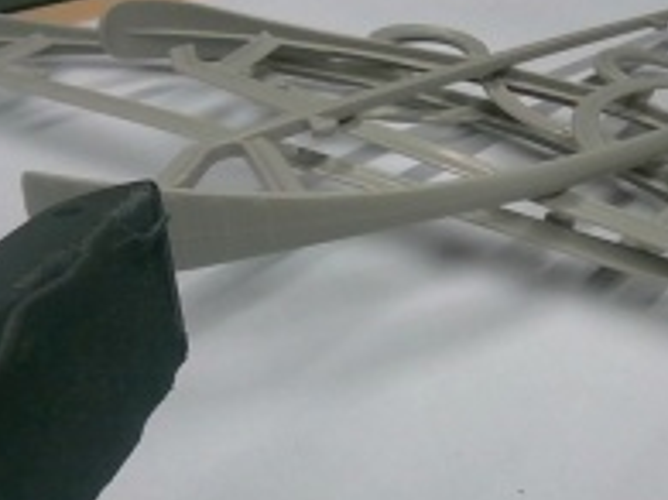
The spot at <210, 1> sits 46.8 cm from the camera.
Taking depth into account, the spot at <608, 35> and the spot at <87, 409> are 37.9 cm apart.
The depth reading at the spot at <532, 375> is 20.6 cm.
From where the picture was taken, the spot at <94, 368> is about 7.6 cm away.
